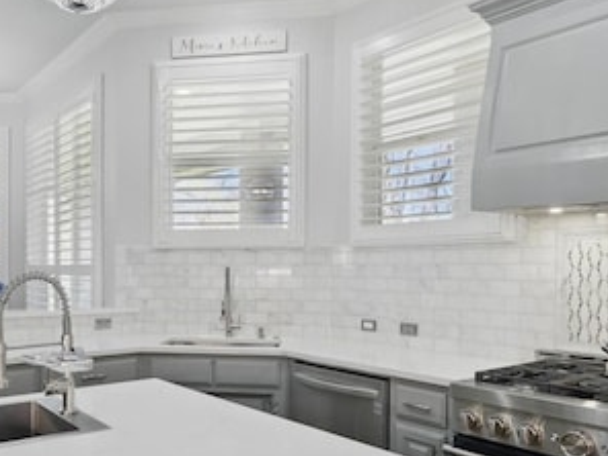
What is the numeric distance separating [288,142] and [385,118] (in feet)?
1.92

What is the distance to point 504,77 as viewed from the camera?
8.60ft

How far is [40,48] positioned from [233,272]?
7.63 ft

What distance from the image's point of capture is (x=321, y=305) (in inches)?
148

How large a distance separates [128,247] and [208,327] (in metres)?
0.70

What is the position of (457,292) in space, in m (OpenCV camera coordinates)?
(0.71, 0.32, 3.20)

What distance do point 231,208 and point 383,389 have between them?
1564 millimetres

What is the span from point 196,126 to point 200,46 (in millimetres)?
470

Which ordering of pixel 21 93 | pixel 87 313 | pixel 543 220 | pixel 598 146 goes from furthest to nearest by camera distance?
pixel 21 93
pixel 87 313
pixel 543 220
pixel 598 146

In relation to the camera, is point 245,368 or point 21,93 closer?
point 245,368

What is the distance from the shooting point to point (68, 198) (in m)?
4.72

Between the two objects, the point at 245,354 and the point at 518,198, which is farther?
the point at 245,354

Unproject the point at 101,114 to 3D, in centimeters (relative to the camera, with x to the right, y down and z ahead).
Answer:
(-134, -75, 422)

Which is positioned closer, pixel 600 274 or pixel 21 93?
pixel 600 274

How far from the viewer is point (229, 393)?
3188 mm

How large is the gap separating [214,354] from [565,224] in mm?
1674

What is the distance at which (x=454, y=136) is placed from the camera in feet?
10.6

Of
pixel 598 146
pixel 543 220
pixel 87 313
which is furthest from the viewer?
pixel 87 313

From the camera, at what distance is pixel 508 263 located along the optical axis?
3.02 m

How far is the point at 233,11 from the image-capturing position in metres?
3.93

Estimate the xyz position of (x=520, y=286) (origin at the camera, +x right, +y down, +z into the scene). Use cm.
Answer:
(93, 26, 297)

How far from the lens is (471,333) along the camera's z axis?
312cm

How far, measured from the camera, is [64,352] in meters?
1.61
